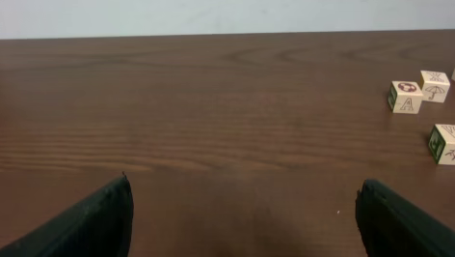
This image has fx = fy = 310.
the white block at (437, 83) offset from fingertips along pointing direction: 28 centimeters
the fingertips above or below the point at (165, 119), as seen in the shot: below
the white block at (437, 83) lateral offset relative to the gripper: 24 centimeters right
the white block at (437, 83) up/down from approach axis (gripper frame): 10 centimeters down
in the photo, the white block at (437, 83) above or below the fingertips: above
